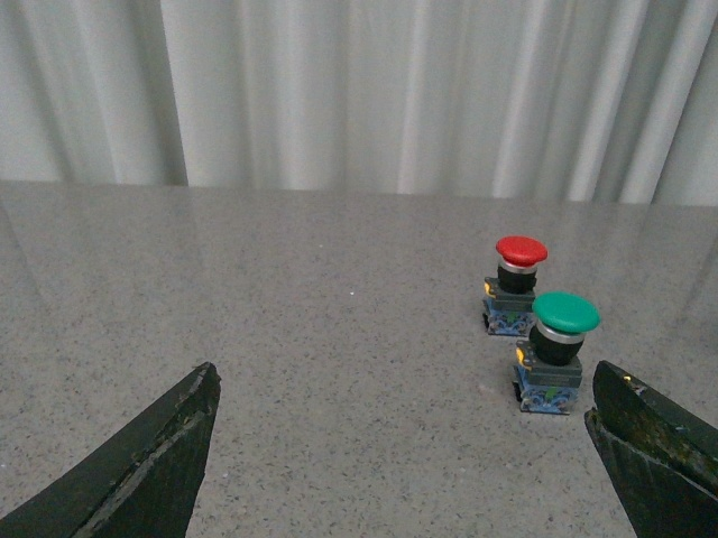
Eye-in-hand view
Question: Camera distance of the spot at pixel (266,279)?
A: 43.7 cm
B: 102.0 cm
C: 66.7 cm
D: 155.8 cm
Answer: A

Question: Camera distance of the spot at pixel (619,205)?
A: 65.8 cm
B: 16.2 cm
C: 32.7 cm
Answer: A

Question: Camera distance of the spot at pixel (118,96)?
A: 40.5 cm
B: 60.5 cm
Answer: B

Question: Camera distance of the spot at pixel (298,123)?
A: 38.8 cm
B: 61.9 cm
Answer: B

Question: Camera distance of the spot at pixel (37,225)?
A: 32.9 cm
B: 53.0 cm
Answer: B

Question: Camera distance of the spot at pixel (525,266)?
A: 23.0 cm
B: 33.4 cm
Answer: B

